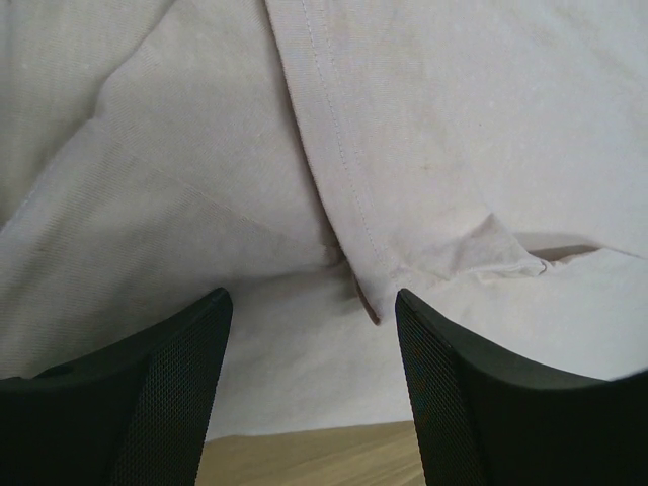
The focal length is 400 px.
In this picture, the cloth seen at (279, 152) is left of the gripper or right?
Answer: Left
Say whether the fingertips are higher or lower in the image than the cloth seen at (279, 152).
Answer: Lower
